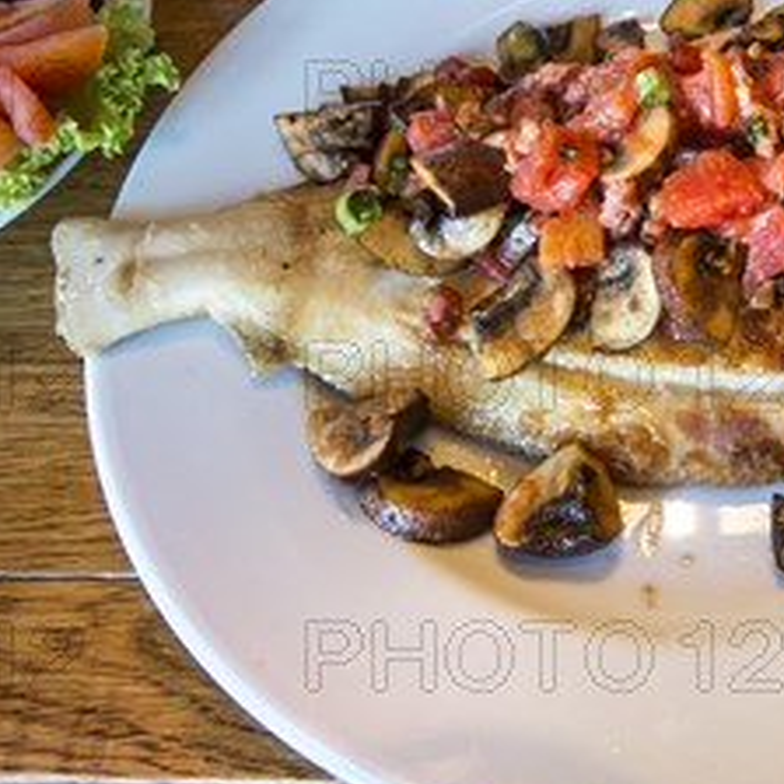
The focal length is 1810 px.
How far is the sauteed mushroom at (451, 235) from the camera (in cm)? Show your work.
Edges: (408, 233), (506, 217)
True size ≈ 2.6 cm
Apparent size = sqrt((506 - 408)^2 + (233 - 217)^2) = 99 px
Depth = focal length * true size / apparent size = 1810 * 2.6 / 99 = 47.5 cm
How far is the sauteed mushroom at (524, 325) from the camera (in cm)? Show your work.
Edges: (571, 271), (481, 370)
True size ≈ 3.4 cm
Apparent size = sqrt((571 - 481)^2 + (370 - 271)^2) = 134 px
Depth = focal length * true size / apparent size = 1810 * 3.4 / 134 = 45.9 cm
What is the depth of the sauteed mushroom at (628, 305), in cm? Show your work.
Edges: (624, 246), (624, 351)
True size ≈ 2.7 cm
Apparent size = 351 - 246 = 105 px
Depth = focal length * true size / apparent size = 1810 * 2.7 / 105 = 46.5 cm
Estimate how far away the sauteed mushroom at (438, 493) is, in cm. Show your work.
Edges: (362, 480), (491, 530)
True size ≈ 3.3 cm
Apparent size = sqrt((491 - 362)^2 + (530 - 480)^2) = 138 px
Depth = focal length * true size / apparent size = 1810 * 3.3 / 138 = 43.3 cm
